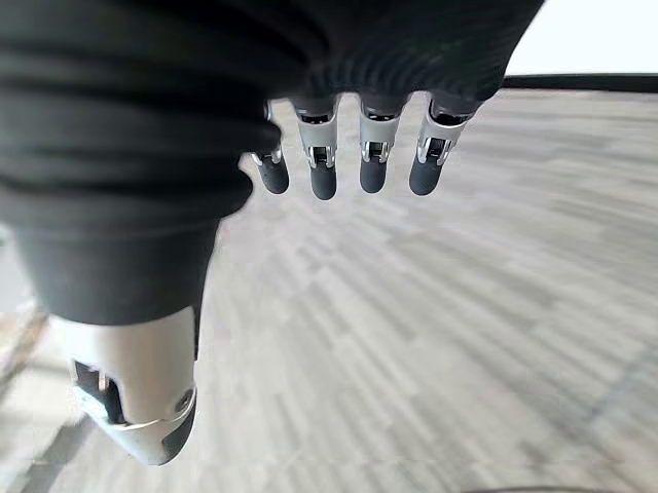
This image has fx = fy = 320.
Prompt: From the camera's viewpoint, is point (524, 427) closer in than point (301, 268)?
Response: yes

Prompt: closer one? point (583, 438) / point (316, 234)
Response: point (583, 438)

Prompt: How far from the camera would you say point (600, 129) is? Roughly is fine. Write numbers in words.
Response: seventy-four centimetres

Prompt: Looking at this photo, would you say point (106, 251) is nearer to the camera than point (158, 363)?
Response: yes

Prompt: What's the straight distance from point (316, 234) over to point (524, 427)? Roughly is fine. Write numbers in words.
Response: ninety centimetres

